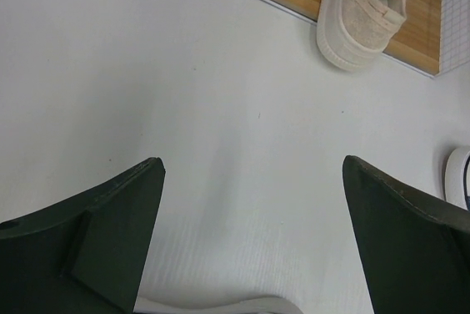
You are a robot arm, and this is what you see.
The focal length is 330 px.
[request] To approach the beige shoe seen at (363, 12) from its side facing away from the gripper, should you come in from the left or right, in the camera's view? Return JSON.
[reply] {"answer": "right"}
[request] Ignoring the half of the frame that the beige shoe is missing from, which half remains to look at, left or right? Return JSON.
[reply] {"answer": "right"}
[request] Ranking the objects by how close they appear to the image's bottom edge, closest first, does the black-and-white sneaker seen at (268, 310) rank above the beige shoe? Return JSON.
[reply] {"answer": "yes"}
